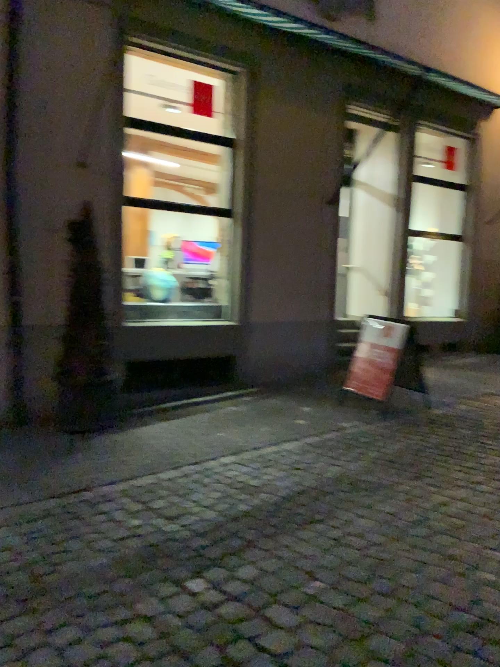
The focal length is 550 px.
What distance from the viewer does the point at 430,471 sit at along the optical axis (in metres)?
4.08

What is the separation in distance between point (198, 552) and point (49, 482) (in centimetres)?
165

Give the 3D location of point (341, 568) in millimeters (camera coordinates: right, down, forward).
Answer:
(455, 1193, 2730)

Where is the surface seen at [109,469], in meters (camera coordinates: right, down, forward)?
(-1.10, 1.12, 4.34)

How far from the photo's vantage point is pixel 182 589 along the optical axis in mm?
2619

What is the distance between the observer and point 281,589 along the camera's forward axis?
2578mm

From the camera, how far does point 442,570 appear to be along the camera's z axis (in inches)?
105

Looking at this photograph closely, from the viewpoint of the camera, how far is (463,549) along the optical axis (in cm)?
286

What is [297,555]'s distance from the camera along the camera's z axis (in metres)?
2.90

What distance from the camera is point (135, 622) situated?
7.73 ft

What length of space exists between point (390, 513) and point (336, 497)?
41cm

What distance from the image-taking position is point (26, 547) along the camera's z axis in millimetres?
3121

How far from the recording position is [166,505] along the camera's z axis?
3637mm

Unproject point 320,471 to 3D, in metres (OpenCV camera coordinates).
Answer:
(0.54, 1.10, 4.19)
